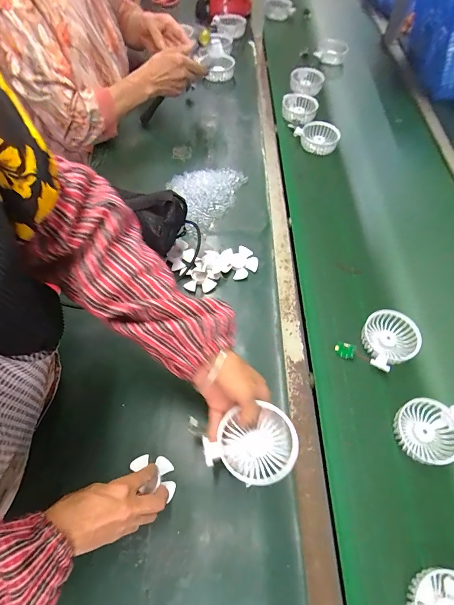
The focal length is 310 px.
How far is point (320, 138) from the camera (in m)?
0.73
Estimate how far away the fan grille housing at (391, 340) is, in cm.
52.0
